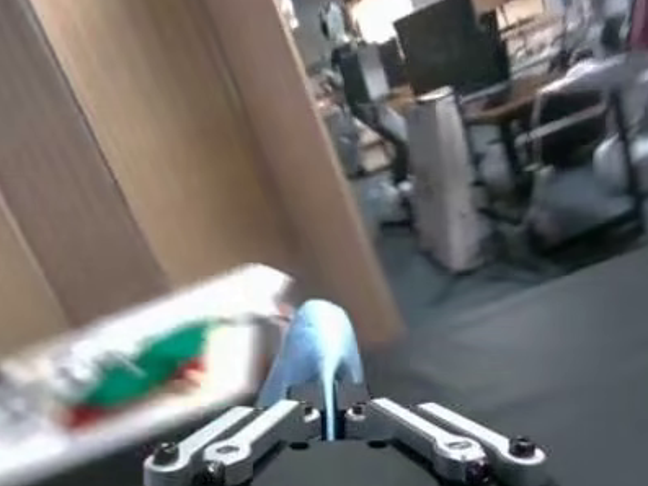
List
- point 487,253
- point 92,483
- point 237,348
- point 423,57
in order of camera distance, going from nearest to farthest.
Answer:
1. point 92,483
2. point 237,348
3. point 423,57
4. point 487,253

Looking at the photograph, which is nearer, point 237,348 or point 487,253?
point 237,348

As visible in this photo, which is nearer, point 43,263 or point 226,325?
point 226,325

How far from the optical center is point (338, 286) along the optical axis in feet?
6.16

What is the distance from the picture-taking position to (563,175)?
3.65 meters

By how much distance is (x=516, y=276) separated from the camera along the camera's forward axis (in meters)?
2.48

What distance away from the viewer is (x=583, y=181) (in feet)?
11.09

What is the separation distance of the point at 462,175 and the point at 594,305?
204.2 cm

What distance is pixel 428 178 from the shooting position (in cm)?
285.5

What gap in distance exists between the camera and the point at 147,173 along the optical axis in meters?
1.74

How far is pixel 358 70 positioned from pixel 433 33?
943 millimetres

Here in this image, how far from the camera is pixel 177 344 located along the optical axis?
82.7cm

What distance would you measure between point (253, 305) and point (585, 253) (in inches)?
76.75

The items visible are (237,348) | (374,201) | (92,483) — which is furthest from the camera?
(374,201)

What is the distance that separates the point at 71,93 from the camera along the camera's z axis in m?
1.60

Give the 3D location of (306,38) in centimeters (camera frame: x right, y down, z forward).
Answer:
(-24.0, -262.8, 699.5)

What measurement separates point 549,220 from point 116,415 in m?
2.72

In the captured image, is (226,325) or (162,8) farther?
(162,8)

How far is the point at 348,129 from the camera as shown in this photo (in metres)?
5.72

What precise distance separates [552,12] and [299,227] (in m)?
5.96

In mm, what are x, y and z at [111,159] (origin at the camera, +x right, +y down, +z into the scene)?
(-668, -263, 1670)

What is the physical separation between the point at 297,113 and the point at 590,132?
2.98m

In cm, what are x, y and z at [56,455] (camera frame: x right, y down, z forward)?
(-36.1, 28.7, 69.5)
